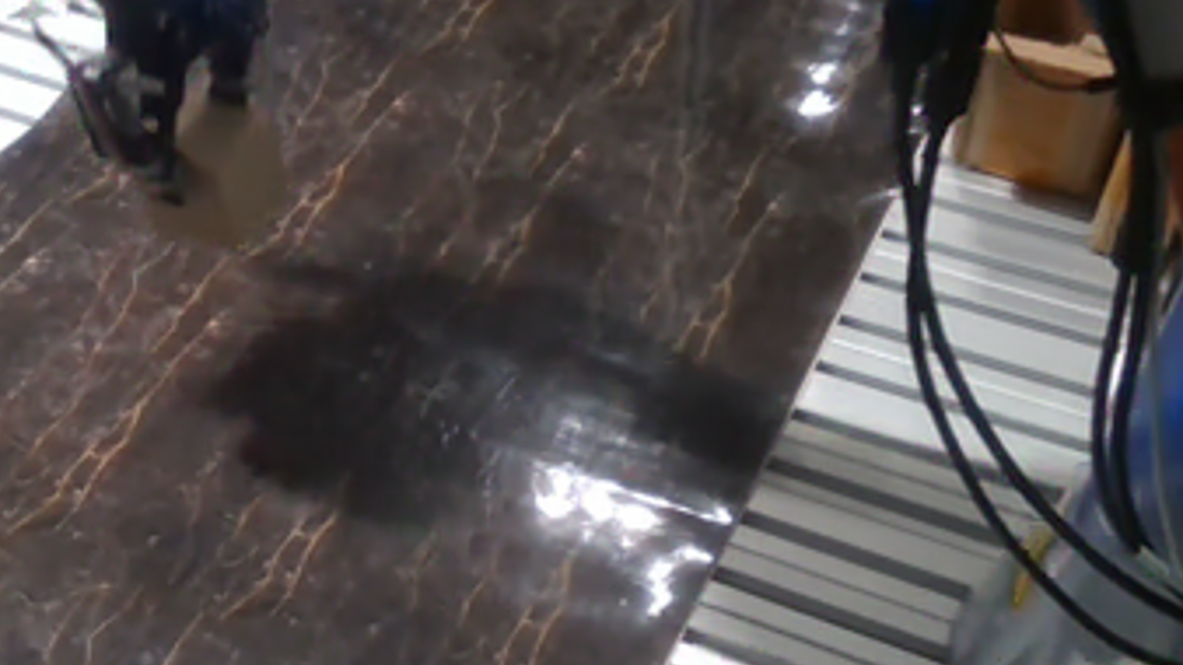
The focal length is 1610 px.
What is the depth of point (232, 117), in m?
0.92
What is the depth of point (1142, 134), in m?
0.53
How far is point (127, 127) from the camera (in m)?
0.81
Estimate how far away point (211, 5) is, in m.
0.83
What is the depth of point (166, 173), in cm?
86.2
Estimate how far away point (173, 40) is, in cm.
81.4
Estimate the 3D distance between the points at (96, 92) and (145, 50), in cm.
3.5
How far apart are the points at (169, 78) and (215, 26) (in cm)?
4.3
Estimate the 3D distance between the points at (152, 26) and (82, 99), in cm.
5.1
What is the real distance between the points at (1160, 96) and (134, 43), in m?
0.49
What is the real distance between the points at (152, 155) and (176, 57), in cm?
5.5
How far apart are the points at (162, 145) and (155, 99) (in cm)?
2.5
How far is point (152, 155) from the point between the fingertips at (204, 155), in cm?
6.0
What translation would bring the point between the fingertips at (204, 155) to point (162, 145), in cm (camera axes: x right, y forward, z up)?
-1.2, -6.1, -0.5
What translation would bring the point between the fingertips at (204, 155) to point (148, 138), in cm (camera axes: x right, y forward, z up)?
-1.9, -6.4, -0.1
